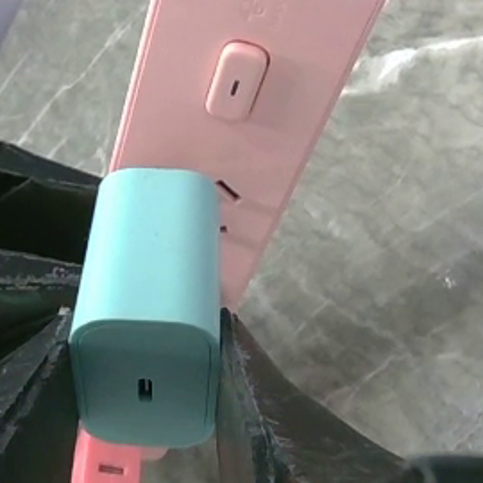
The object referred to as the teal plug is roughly 5.7 centimeters long.
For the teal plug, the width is 2.6 centimeters.
